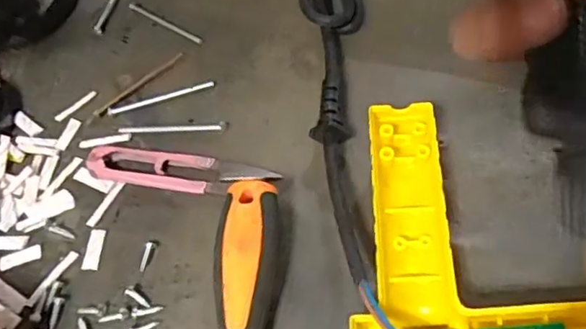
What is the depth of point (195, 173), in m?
0.303
